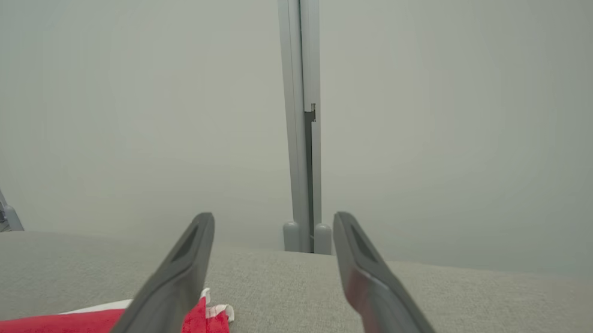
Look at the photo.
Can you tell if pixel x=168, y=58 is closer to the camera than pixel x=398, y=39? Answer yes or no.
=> no
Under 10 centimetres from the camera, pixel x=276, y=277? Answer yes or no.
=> no
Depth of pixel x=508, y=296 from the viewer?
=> 28.3 centimetres
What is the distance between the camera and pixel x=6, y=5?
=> 64.7 centimetres
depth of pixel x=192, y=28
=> 59.7 centimetres
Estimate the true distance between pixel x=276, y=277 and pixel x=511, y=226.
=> 51.9 centimetres
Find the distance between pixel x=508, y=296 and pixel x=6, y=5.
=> 108.9 centimetres
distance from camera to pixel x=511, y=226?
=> 59.6 centimetres
